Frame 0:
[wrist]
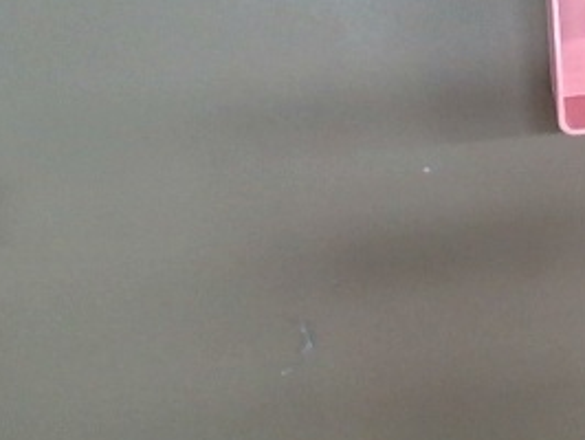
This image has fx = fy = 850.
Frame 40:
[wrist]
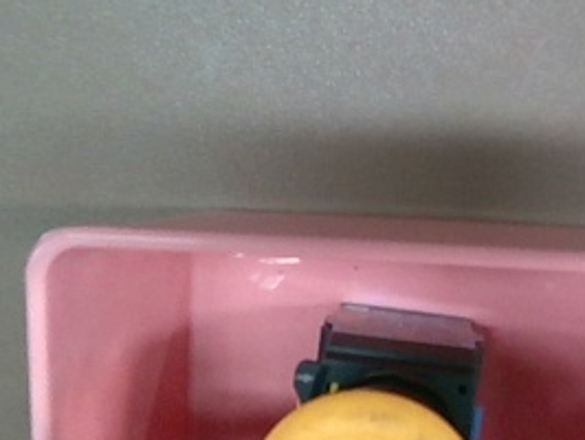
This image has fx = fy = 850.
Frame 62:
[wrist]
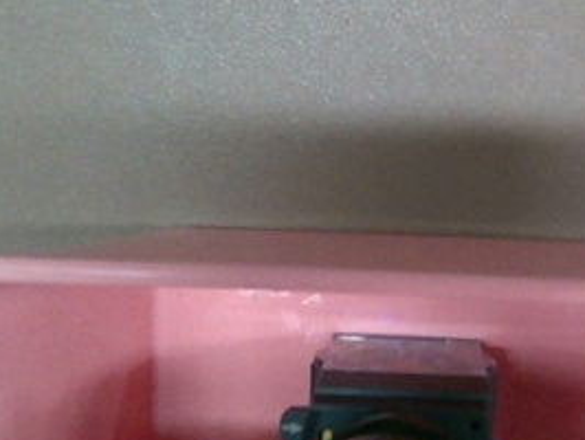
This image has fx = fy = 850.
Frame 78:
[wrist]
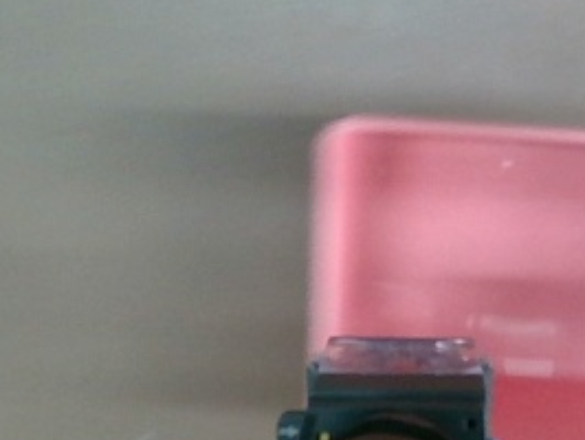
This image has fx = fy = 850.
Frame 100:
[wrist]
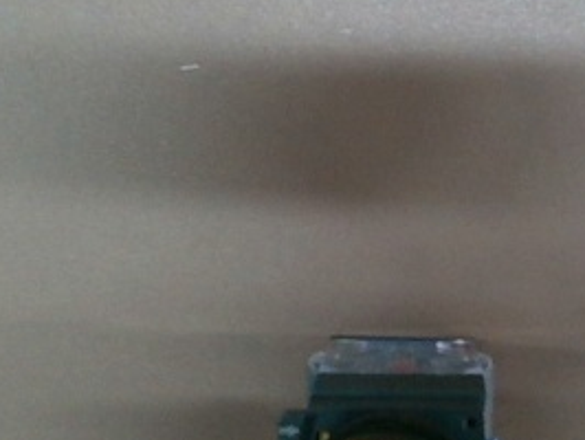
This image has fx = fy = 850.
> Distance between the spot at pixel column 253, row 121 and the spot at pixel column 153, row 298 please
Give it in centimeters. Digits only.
4.5
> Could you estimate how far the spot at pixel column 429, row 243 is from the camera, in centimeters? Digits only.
18.0
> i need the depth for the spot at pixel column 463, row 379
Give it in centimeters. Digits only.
15.5
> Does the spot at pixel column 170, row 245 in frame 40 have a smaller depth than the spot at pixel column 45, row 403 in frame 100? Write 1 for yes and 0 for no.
1
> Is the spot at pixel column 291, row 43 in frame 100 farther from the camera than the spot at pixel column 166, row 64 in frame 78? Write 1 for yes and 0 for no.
0
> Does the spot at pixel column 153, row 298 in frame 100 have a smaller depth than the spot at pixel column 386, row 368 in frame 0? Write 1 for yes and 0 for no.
1
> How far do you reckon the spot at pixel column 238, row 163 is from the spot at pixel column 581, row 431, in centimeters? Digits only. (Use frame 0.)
29.7
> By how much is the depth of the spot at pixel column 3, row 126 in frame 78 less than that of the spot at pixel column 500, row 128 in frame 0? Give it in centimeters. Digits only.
19.7
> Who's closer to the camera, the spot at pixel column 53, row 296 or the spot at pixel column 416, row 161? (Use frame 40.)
spot at pixel column 53, row 296
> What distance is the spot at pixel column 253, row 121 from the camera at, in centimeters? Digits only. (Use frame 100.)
18.0
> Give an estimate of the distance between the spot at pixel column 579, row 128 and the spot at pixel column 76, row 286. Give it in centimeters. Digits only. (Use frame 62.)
10.6
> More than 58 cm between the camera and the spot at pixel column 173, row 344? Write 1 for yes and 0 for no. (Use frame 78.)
0
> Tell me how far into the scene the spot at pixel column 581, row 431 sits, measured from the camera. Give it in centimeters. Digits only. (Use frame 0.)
57.0
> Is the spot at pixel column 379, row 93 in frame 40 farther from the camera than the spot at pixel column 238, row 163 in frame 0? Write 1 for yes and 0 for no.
0
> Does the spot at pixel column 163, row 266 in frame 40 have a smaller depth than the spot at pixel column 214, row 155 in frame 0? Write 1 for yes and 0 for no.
1
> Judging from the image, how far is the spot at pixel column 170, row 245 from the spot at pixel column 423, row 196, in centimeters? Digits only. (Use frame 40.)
8.0
